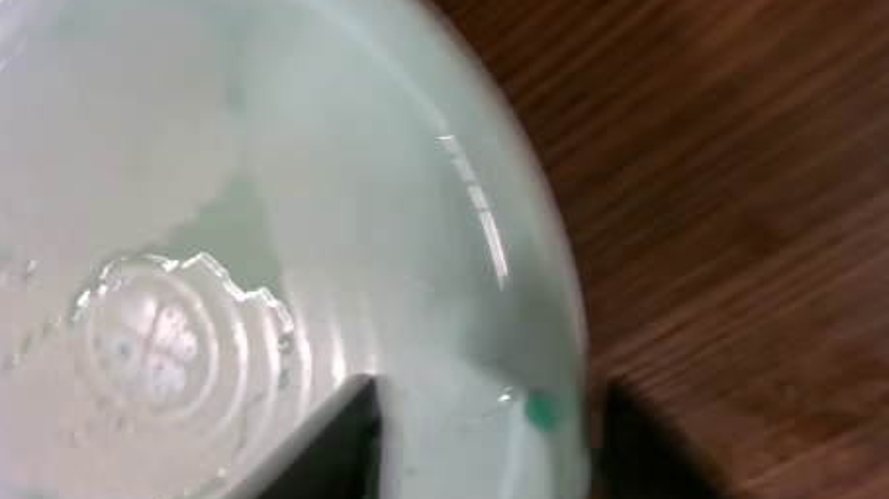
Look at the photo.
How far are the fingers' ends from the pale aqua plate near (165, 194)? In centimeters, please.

Estimated at 8.0 cm.

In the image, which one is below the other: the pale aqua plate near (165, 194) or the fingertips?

The fingertips appear below the pale aqua plate near (165, 194) in the image.

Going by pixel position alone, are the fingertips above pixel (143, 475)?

Yes.

